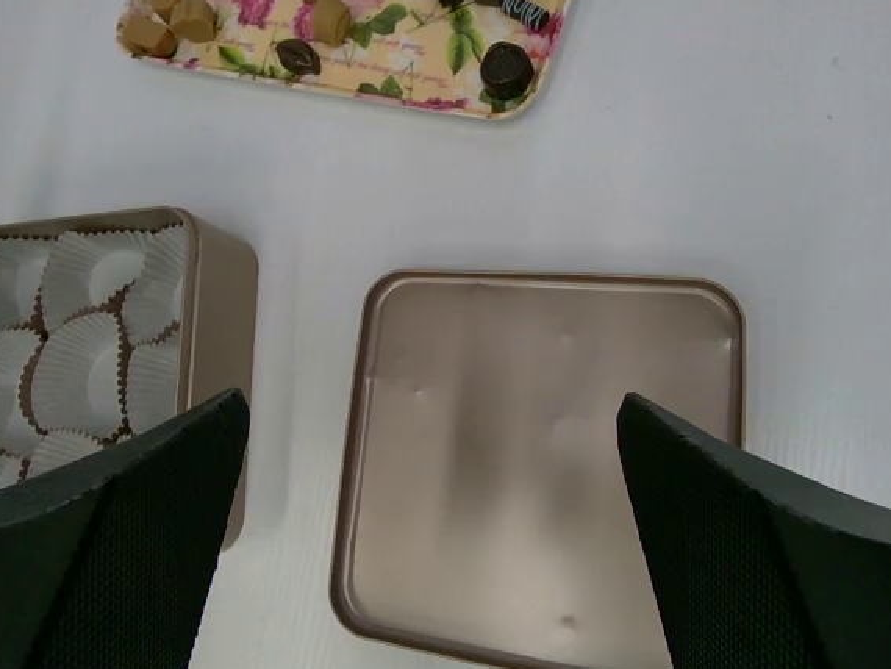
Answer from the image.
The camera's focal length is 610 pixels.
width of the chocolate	2.9cm
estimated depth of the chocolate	31.9cm
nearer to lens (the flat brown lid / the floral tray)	the flat brown lid
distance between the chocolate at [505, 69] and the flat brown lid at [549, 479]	21.0cm
